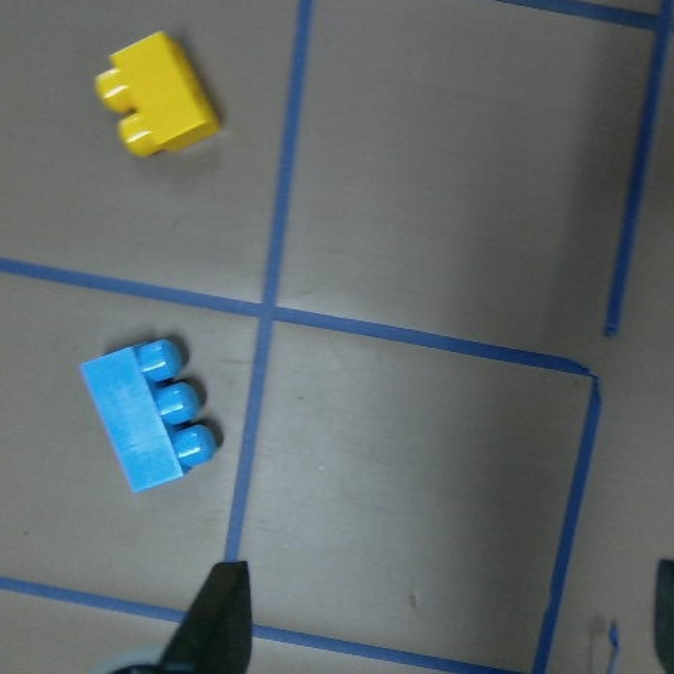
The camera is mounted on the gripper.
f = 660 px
<question>Distance of the block at x=146, y=409 from the lens? No need to be exact. Answer in a sentence.</question>
<answer>The estimated depth of the block at x=146, y=409 from the camera is 0.45 metres.</answer>
<question>How big is the sideways gap from the hand to the block at x=146, y=409, and which way? No need to be exact. Answer in a sentence.</question>
<answer>Seen from the wrist camera, the block at x=146, y=409 is offset from the fingertips by 0.19 metres left.</answer>
